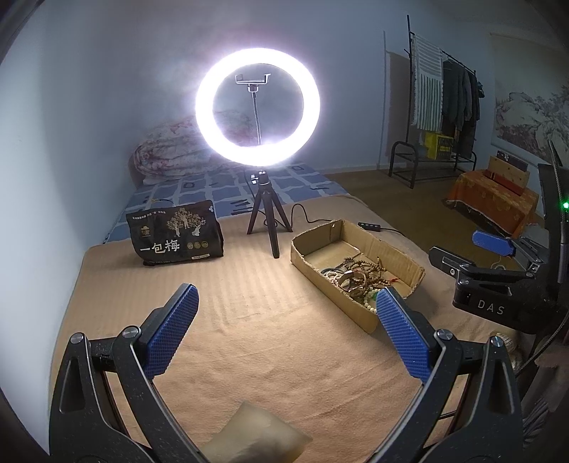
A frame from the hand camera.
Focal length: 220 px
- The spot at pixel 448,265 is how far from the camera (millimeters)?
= 140
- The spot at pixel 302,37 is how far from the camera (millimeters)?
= 1286
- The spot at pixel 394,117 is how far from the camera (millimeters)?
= 1938
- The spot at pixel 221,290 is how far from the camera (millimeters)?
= 436
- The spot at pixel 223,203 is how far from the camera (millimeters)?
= 824
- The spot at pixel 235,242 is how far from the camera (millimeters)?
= 587
